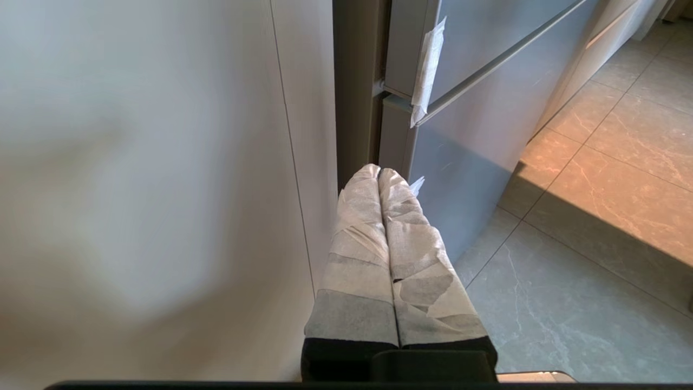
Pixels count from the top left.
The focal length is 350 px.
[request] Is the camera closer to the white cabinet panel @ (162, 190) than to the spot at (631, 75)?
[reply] yes
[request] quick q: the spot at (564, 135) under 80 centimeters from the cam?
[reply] no
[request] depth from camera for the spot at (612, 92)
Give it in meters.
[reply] roughly 1.839 meters
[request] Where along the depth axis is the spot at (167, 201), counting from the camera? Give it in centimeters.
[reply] roughly 29.9 centimeters
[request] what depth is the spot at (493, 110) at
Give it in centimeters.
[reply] roughly 54.7 centimeters
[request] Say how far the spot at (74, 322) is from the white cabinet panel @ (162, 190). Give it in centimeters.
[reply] roughly 13.4 centimeters
